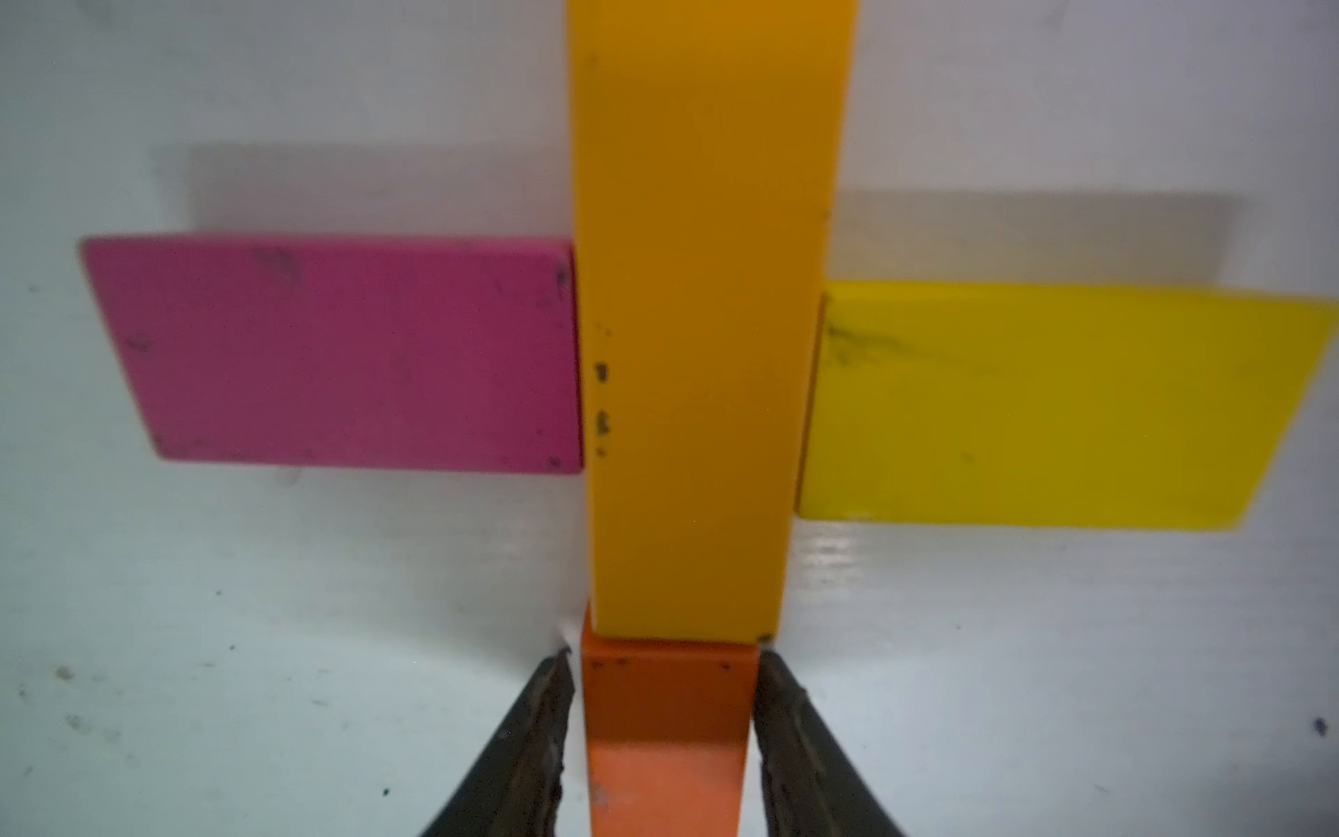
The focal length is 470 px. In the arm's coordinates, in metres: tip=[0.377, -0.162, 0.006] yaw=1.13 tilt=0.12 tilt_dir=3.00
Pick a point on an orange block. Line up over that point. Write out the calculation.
Orange block: pixel (667, 730)
Spot straight below the gripper: (663, 678)
Error right in the image ~ 0.002 m
Error up in the image ~ 0.005 m, after correcting for the viewing angle (in raw pixels, the point is below the landing spot)
Image right, in the arm's axes = (cos(yaw), sin(yaw)) = (cos(1.13), sin(1.13)) = (0.427, 0.904)
Image up, in the arm's axes = (-sin(yaw), cos(yaw)) = (-0.904, 0.427)
Move = error right * image right + error up * image up = 0.002 * (0.427, 0.904) + 0.005 * (-0.904, 0.427) = (-0.004, 0.004) m
New position = tip + move = (0.377, -0.162) + (-0.004, 0.004) = (0.373, -0.158) m
Distance to move = sqrt((-0.004)**2 + 0.004**2) = 0.006 m
Lined up before the move (within 0.02 m)? 0.006 < 0.02, so yes
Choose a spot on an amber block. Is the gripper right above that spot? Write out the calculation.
Amber block: pixel (702, 326)
Spot straight below the gripper: (663, 678)
Error right in the image ~ 0.006 m
Error up in the image ~ 0.070 m
Image right, in the arm's axes = (cos(yaw), sin(yaw)) = (cos(1.13), sin(1.13)) = (0.427, 0.904)
Image up, in the arm's axes = (-sin(yaw), cos(yaw)) = (-0.904, 0.427)
Move = error right * image right + error up * image up = 0.006 * (0.427, 0.904) + 0.070 * (-0.904, 0.427) = (-0.061, 0.035) m
New position = tip + move = (0.377, -0.162) + (-0.061, 0.035) = (0.316, -0.127) m
Distance to move = sqrt((-0.061)**2 + 0.035**2) = 0.070 m
Lined up (within 0.02 m)? 0.070 >= 0.02, so no
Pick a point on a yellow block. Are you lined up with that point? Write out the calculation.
Yellow block: pixel (1051, 413)
Spot straight below the gripper: (663, 678)
Error right in the image ~ 0.051 m
Error up in the image ~ 0.059 m
Image right, in the arm's axes = (cos(yaw), sin(yaw)) = (cos(1.13), sin(1.13)) = (0.427, 0.904)
Image up, in the arm's axes = (-sin(yaw), cos(yaw)) = (-0.904, 0.427)
Move = error right * image right + error up * image up = 0.051 * (0.427, 0.904) + 0.059 * (-0.904, 0.427) = (-0.032, 0.071) m
New position = tip + move = (0.377, -0.162) + (-0.032, 0.071) = (0.345, -0.091) m
Distance to move = sqrt((-0.032)**2 + 0.071**2) = 0.078 m
Lined up (within 0.02 m)? 0.078 >= 0.02, so no
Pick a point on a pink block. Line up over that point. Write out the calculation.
Pink block: pixel (346, 353)
Spot straight below the gripper: (663, 678)
Error right in the image ~ -0.039 m
Error up in the image ~ 0.067 m
Image right, in the arm's axes = (cos(yaw), sin(yaw)) = (cos(1.13), sin(1.13)) = (0.427, 0.904)
Image up, in the arm's axes = (-sin(yaw), cos(yaw)) = (-0.904, 0.427)
Move = error right * image right + error up * image up = -0.039 * (0.427, 0.904) + 0.067 * (-0.904, 0.427) = (-0.077, -0.007) m
New position = tip + move = (0.377, -0.162) + (-0.077, -0.007) = (0.300, -0.169) m
Distance to move = sqrt((-0.077)**2 + (-0.007)**2) = 0.077 m
Lined up before the move (within 0.02 m)? 0.077 >= 0.02, so no
